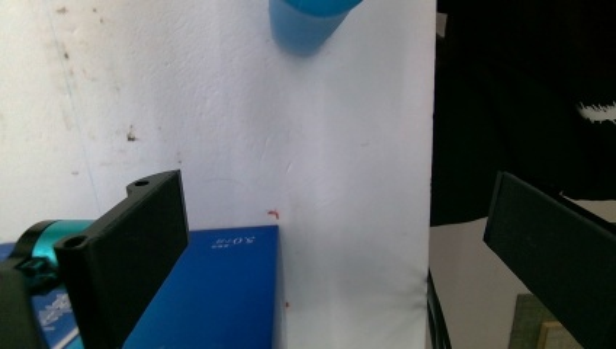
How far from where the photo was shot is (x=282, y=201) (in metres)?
0.285

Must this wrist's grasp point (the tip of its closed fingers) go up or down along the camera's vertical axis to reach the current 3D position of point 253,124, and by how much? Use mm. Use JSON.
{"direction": "up", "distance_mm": 50}

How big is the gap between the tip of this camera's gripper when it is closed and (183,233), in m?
0.052

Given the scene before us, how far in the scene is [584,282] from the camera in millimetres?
69

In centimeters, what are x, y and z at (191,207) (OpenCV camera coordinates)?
(-10.4, 2.9, 27.9)

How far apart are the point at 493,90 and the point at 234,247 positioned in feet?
1.086

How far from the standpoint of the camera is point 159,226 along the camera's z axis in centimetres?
8.3

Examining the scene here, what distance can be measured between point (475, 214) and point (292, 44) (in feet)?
0.991

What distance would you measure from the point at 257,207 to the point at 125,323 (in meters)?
0.217

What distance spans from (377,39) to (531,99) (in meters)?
0.206

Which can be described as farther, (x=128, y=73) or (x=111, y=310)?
(x=128, y=73)

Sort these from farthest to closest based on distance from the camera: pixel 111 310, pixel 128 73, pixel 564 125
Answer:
1. pixel 564 125
2. pixel 128 73
3. pixel 111 310

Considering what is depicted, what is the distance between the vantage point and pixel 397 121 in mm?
274

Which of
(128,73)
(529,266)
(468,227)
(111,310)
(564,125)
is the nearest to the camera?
(111,310)

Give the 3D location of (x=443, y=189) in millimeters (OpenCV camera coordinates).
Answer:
(161, 18, 373)

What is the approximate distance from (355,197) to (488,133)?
0.612 feet

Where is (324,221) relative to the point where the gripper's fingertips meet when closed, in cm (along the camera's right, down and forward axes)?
(0.6, 3.6, 17.9)

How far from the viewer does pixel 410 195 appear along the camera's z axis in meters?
0.292

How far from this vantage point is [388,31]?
10.08 inches

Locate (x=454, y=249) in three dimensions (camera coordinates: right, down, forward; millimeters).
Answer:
(485, 249, 1046)

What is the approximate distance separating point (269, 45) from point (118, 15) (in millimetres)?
116

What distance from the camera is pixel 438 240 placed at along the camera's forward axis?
3.376ft

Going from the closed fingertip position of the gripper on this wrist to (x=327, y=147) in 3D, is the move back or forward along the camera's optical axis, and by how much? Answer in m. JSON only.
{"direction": "forward", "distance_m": 0.162}

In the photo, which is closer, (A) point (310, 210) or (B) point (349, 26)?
(B) point (349, 26)

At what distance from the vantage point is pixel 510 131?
0.347 meters

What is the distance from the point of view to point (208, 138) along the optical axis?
266mm

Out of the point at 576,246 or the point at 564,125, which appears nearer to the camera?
the point at 576,246
